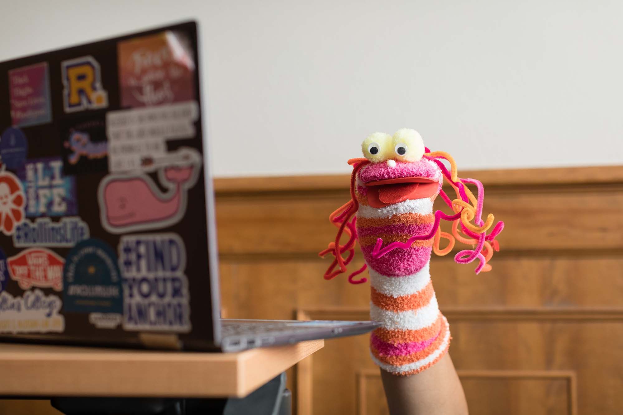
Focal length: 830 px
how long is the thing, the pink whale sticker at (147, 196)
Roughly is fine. It's 0.08 m long.
